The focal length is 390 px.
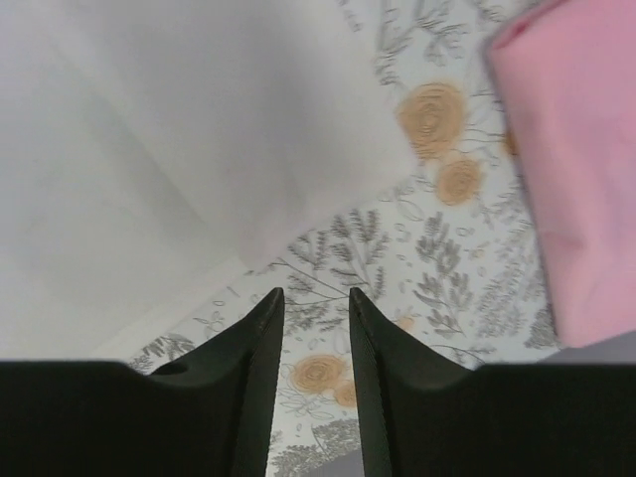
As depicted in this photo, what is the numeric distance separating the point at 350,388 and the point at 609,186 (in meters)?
0.212

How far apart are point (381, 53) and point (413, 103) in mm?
30

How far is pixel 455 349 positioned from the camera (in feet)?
0.969

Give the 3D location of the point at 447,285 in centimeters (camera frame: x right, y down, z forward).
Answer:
(8.6, 2.8, 25.9)

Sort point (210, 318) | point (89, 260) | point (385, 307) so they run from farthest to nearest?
point (385, 307) → point (210, 318) → point (89, 260)

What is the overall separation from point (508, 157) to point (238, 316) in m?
0.180

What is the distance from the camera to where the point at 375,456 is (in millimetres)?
69

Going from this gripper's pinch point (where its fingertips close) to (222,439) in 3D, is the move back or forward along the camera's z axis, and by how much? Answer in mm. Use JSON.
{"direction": "back", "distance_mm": 90}

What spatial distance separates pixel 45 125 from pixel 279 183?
0.102 meters

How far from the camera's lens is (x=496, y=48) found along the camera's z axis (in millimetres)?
174

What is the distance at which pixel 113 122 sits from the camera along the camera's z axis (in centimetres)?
16.5

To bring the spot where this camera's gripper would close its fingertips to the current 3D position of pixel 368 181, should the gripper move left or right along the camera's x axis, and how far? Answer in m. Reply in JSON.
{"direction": "right", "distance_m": 0.028}

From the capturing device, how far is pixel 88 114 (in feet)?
0.528

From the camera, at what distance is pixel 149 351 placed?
0.233 metres

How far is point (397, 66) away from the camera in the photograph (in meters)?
0.179

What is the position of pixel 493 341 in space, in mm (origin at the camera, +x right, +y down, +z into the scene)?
(136, 76, 301)

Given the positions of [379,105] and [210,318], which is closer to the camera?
[379,105]

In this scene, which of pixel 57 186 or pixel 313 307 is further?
pixel 313 307

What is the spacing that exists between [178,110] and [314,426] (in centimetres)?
25.3

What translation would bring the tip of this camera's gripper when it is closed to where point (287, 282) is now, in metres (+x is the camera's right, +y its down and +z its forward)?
(-0.017, 0.004, 0.080)

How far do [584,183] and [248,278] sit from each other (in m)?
0.191

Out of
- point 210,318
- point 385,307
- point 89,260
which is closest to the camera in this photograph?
point 89,260

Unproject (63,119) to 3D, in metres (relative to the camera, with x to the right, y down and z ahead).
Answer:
(-0.106, -0.051, 0.160)

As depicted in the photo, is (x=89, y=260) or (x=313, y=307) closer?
(x=89, y=260)

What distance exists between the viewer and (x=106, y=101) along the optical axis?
16.0 cm

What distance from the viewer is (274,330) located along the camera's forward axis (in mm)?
107

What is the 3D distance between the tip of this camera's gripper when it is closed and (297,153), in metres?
0.075
